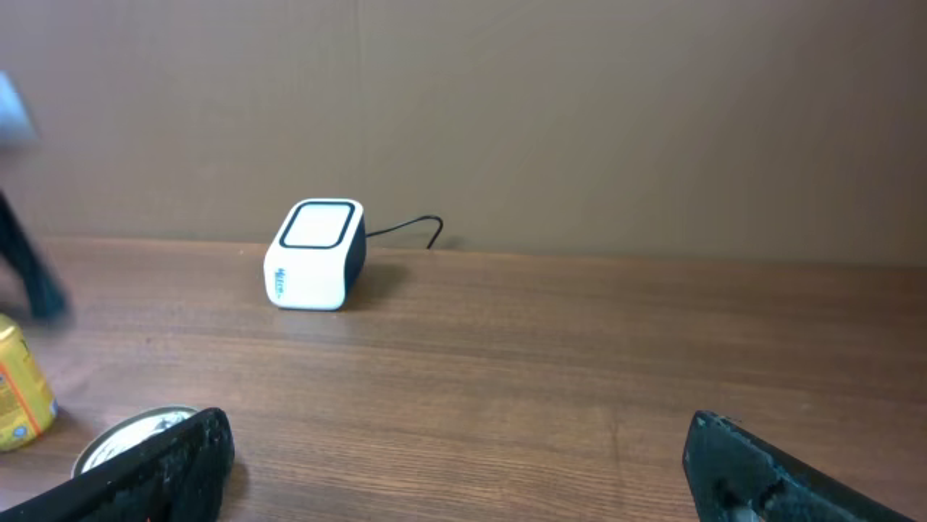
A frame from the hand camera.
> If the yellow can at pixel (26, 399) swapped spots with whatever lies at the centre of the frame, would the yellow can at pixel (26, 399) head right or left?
Right
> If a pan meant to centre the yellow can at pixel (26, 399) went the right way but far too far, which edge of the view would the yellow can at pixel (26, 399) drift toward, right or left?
Right
